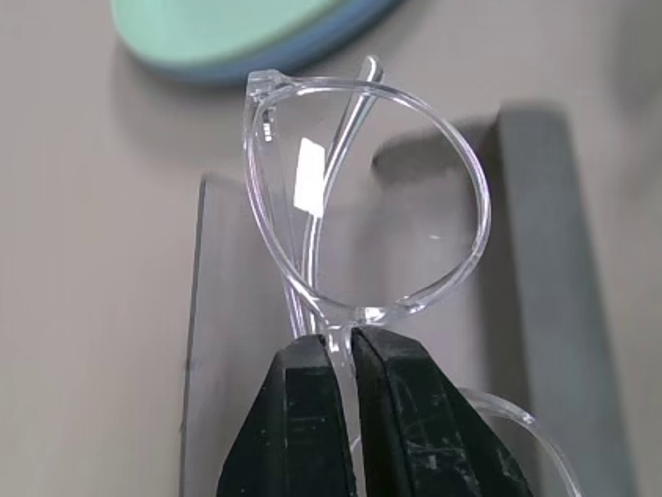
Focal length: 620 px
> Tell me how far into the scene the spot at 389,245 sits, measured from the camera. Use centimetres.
18.9 cm
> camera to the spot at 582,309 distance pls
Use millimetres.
172 mm
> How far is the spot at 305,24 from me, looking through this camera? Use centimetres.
25.3 cm
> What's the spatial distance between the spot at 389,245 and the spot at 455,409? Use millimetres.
117 mm
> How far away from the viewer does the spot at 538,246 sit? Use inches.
6.9 in
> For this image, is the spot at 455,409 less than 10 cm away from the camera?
yep
